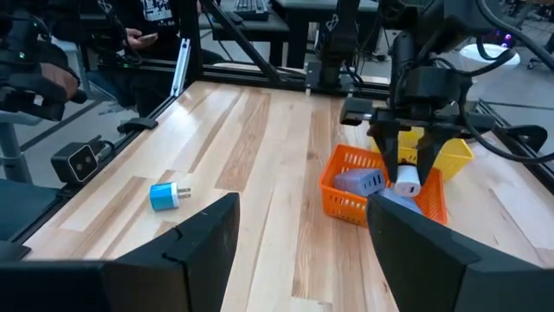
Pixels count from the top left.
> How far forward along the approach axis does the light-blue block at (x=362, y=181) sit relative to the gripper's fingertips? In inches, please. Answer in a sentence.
Looking down the gripper's axis, the fingertips are behind the light-blue block at (x=362, y=181) by 9.9 in.
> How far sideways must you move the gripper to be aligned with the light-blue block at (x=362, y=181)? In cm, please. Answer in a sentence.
Seen from the wrist camera, the light-blue block at (x=362, y=181) is offset from the fingertips by 10.4 cm right.
